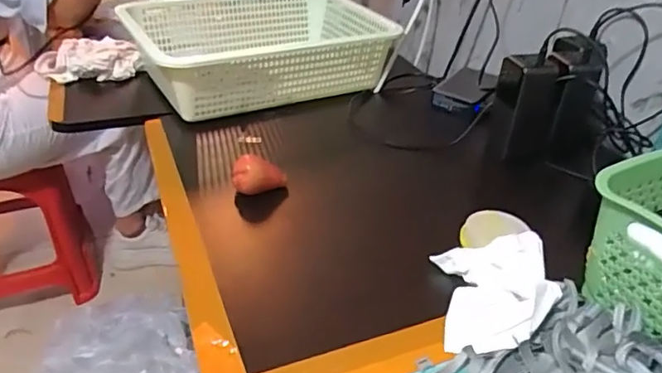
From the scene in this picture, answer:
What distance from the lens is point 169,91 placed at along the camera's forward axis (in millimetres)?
722

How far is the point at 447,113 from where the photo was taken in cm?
80.3

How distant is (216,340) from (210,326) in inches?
0.69

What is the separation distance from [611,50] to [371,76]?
1.095 feet

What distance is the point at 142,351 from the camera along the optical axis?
44.39 inches

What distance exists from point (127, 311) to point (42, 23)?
2.052 ft

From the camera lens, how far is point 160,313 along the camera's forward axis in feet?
4.029

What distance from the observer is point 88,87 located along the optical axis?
2.716 feet

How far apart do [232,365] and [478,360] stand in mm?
196

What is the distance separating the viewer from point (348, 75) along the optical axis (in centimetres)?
80.9

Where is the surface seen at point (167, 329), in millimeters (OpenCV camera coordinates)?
(-367, 321, 1223)

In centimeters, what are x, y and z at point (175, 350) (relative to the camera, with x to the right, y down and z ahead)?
(-34.5, 36.2, 120.5)

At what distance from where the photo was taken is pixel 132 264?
1543 mm

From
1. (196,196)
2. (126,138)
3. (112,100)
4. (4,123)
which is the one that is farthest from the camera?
(126,138)

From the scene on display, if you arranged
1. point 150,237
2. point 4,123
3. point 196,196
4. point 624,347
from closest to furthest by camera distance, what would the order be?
1. point 624,347
2. point 196,196
3. point 4,123
4. point 150,237

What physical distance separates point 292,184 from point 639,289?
36.9 centimetres

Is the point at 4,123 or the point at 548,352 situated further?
the point at 4,123

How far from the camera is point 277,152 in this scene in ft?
2.321

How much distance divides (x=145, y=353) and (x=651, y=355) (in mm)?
986

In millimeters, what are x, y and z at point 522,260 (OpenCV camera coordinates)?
(181, 70, 507)

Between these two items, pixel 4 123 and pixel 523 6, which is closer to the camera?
pixel 523 6

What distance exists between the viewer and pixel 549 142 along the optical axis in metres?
0.681

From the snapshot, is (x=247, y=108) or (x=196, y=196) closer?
(x=196, y=196)
